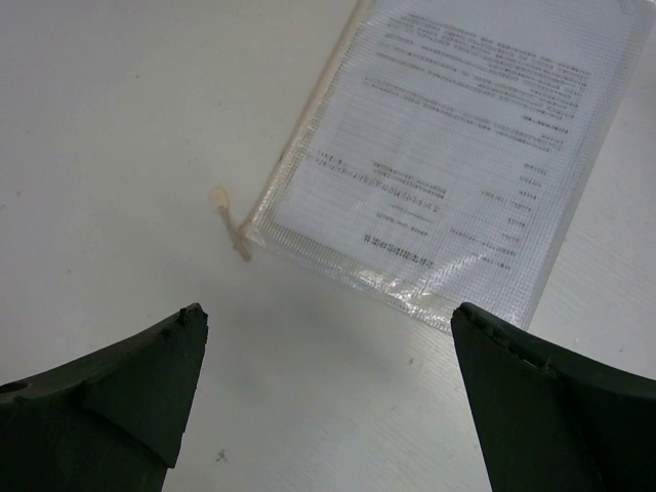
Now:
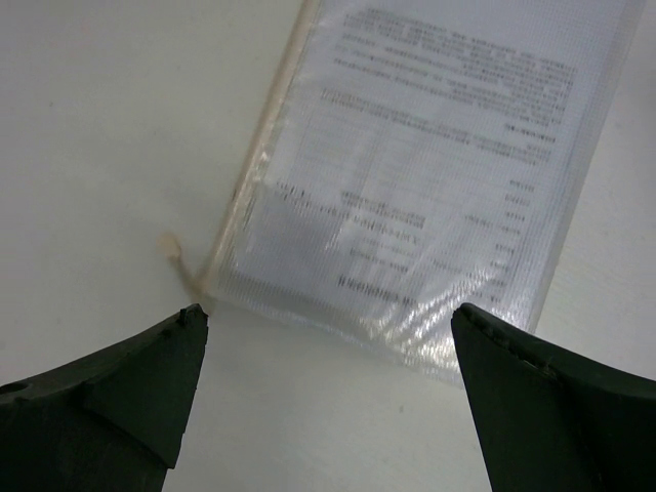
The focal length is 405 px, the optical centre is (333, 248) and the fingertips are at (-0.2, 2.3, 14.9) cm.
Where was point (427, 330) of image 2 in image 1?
[440, 290]
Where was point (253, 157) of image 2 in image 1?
[301, 127]
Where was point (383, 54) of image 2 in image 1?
[420, 51]
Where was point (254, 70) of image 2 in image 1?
[309, 57]
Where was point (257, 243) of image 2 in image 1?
[296, 200]
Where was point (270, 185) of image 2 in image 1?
[312, 152]
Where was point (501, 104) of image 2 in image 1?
[520, 98]
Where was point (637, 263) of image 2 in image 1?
[639, 247]
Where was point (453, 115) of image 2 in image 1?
[477, 105]
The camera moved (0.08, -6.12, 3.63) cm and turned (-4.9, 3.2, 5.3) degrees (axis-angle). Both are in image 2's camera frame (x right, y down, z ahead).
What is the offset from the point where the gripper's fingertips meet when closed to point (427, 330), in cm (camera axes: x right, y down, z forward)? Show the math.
Same point in image 1: (440, 290)
Lens distortion: small
With the camera's turn undone = (440, 290) rotated by (4.9, -3.2, -5.3) degrees = (418, 246)
Disparity in y = 246 - 330 = -84 px
Pixels from centre = 246 - 248 = -2 px
Depth = (focal length * move down - pixels from centre * move ahead) / disparity = (405 * (-6.12) - (-2) * 3.63) / (-84) = (-2478.6 - (-7.26)) / (-84) = -2471.34 / (-84) = 29.4 cm
Right of the camera = (x - centre x) * depth / focal length = (427 - 333) * 29.4 / 405 = 6.8 cm
Down from the camera = (y - centre y) * depth / focal length = (330 - 248) * 29.4 / 405 = 6.0 cm
Offset = (right, down, depth) - fingertips = (6.8, 6.0, 29.4) - (-0.2, 2.3, 14.9) = (7.0, 3.7, 14.5) cm
Would closing now pinch that exact spot? no
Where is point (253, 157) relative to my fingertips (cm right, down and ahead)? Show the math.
Same point in image 1: (301, 127)
Lens distortion: small
With the camera's turn undone = (301, 127) rotated by (4.9, -3.2, -5.3) degrees = (264, 92)
Disparity in y = 92 - 157 = -65 px
Pixels from centre = 92 - 248 = -156 px
Depth = (focal length * move down - pixels from centre * move ahead) / disparity = (405 * (-6.12) - (-156) * 3.63) / (-65) = (-2478.6 - (-566.28)) / (-65) = -1912.32 / (-65) = 29.4 cm
Right of the camera = (x - centre x) * depth / focal length = (253 - 333) * 29.4 / 405 = -5.8 cm
Down from the camera = (y - centre y) * depth / focal length = (157 - 248) * 29.4 / 405 = -6.6 cm
Offset = (right, down, depth) - fingertips = (-5.8, -6.6, 29.4) - (-0.2, 2.3, 14.9) = (-5.6, -8.9, 14.5) cm
Would closing now pinch that exact spot? no
